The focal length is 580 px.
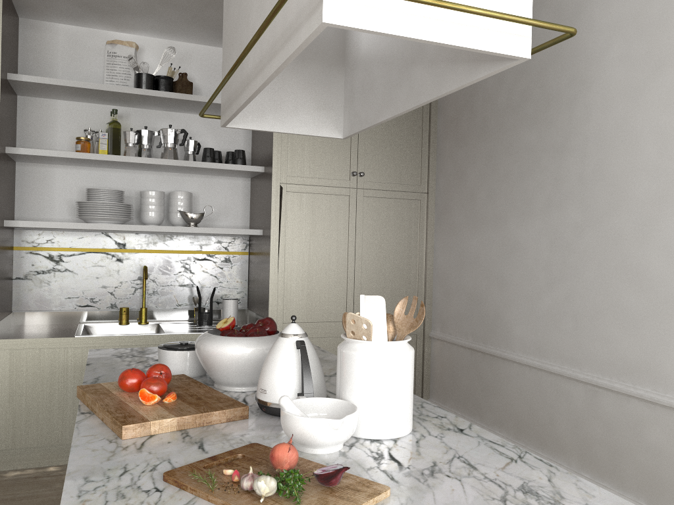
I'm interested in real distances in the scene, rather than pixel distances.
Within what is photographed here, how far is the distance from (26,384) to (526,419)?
7.98ft

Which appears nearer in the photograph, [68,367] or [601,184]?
[601,184]

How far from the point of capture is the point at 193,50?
143 inches

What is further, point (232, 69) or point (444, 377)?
point (444, 377)

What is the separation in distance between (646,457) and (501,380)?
88 cm

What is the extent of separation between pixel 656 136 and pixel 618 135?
179 millimetres

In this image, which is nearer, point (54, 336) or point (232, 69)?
point (232, 69)

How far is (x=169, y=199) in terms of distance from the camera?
3.47 meters

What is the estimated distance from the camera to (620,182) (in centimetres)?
233

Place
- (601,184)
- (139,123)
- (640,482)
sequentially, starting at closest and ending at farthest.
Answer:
1. (640,482)
2. (601,184)
3. (139,123)

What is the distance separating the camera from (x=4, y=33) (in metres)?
2.86

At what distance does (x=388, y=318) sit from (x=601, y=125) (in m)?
1.58

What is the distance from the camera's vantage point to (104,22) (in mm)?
3313

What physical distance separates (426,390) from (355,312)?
0.70 metres

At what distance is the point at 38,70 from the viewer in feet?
10.9

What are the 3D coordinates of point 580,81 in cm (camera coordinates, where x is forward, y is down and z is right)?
(253, -74, 106)

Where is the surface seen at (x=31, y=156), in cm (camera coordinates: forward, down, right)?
(304, -50, -159)

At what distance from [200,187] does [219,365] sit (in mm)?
2257

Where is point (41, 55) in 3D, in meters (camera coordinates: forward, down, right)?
(3.31, -1.12, -1.68)

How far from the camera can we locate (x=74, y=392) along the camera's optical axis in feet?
9.60

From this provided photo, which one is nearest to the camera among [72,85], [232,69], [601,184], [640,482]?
[232,69]

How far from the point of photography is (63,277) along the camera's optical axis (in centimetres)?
336

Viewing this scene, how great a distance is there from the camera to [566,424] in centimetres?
257
